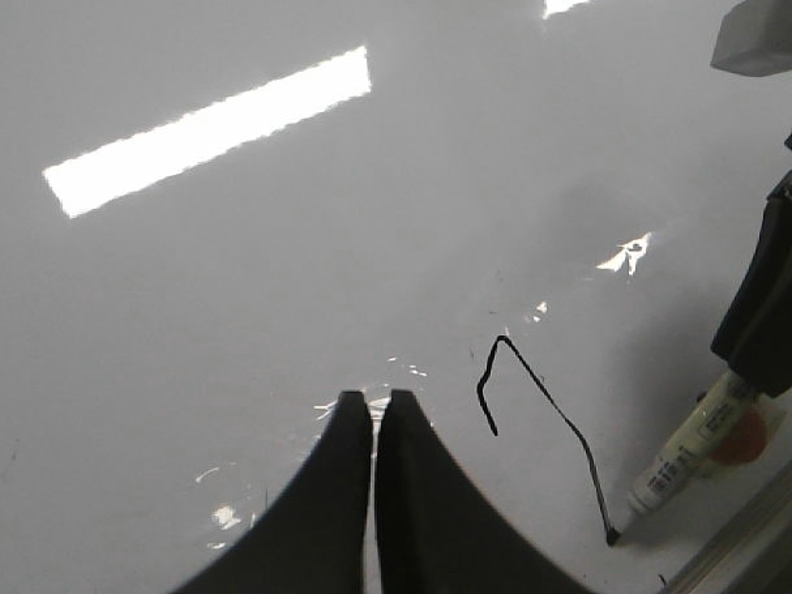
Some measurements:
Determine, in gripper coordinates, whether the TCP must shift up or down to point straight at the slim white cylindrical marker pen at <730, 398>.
down
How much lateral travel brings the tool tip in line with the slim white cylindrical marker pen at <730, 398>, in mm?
right 146 millimeters
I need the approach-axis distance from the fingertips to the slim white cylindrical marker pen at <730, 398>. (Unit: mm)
127 millimeters
